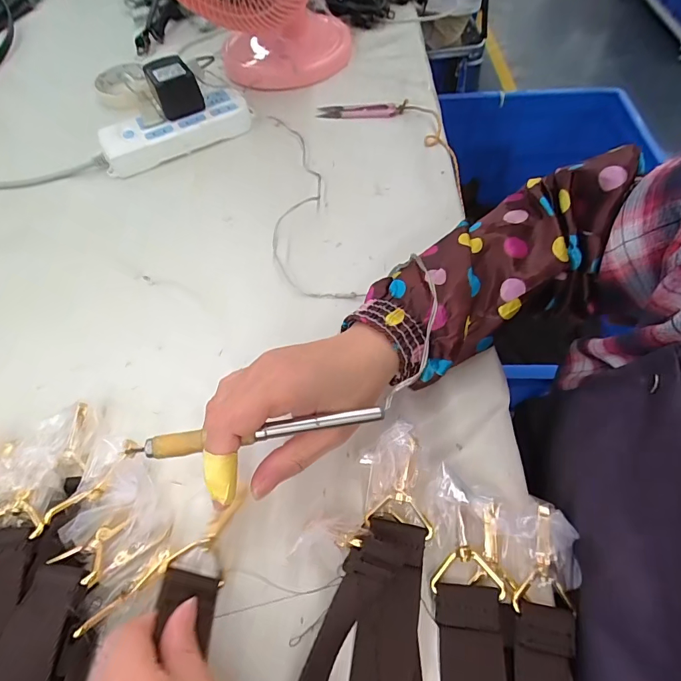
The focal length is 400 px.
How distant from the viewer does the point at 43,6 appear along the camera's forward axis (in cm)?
78.2

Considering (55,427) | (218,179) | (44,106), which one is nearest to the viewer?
(55,427)

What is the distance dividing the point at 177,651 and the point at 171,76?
55.8 centimetres

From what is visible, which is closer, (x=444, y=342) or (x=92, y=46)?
(x=444, y=342)

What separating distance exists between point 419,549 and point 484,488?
6.3cm

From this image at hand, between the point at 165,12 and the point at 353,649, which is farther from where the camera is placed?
the point at 165,12

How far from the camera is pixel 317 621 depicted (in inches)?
9.58

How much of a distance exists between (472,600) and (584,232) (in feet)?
0.815

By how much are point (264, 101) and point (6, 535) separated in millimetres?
546

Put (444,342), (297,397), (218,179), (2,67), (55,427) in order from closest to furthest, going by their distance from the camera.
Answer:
(297,397), (444,342), (55,427), (218,179), (2,67)

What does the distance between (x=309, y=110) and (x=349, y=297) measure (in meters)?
0.316

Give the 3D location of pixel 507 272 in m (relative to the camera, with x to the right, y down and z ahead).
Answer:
(0.119, -0.049, 0.286)

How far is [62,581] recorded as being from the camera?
0.224m

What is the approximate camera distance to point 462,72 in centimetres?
128.9

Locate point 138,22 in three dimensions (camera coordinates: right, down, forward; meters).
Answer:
(-0.362, -0.569, 0.721)

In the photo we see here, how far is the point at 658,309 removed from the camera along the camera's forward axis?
0.794 ft

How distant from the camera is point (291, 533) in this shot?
0.910 ft

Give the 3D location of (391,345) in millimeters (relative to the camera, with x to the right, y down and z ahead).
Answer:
(32, 3, 253)

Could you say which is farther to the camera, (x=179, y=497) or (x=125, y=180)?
(x=125, y=180)

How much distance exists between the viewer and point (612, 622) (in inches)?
7.99

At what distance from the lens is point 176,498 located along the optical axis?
0.281 metres

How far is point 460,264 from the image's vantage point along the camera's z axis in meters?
0.277

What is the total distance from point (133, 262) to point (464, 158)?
3.523ft
